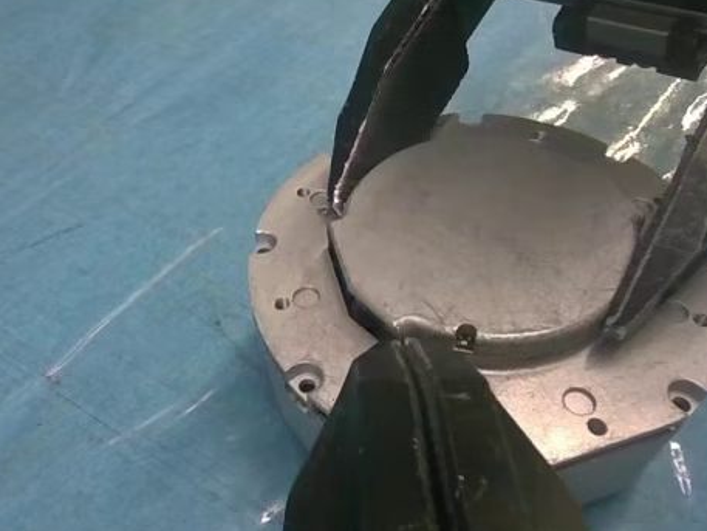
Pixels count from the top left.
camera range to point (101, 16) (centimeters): 27
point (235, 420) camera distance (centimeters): 14
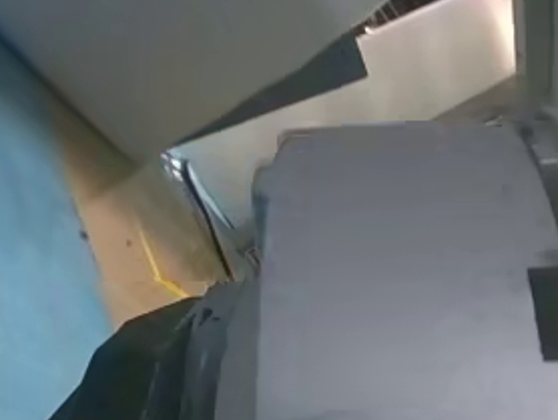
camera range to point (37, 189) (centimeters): 49
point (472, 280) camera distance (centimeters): 7
